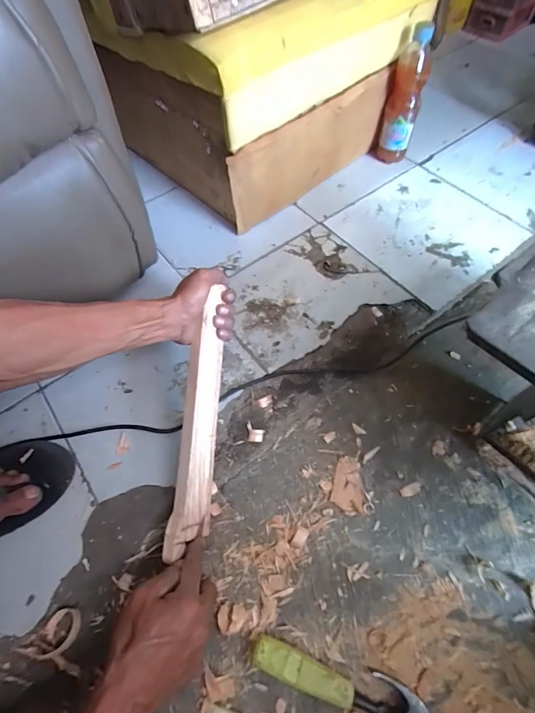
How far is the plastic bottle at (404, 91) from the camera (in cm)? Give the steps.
Edges: (425, 21), (387, 163)
True size ≈ 30.4 cm
Apparent size = √((425 − 387)² + (163 − 21)²) = 147 px
Focal length ≈ 350 px
Depth = focal length × true size ÷ apparent size = 350 × 30.4 ÷ 147 = 72.4 cm
